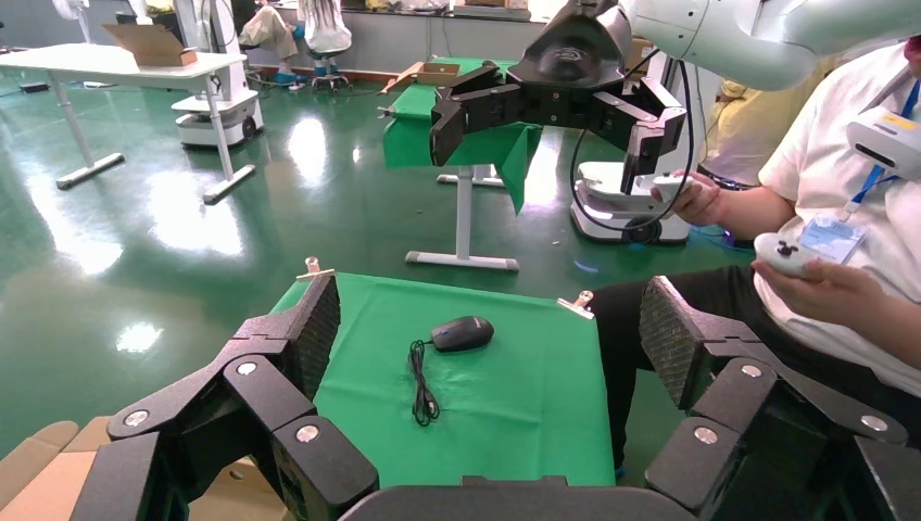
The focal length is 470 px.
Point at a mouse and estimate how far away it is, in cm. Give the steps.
Location: (462, 335)
Opposite edges: (432, 341), (492, 326)
Size in pixels = √((492 - 432)² + (341 - 326)²) = 62 px
Physical size ≈ 10.3 cm
Depth = focal length · physical size / size in pixels = 470 · 10.3 / 62 = 78.1 cm
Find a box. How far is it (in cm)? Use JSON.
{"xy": [158, 51], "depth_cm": 256.3}
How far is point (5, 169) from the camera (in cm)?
291.6
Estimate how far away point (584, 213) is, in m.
2.460
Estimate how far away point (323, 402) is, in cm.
67.7
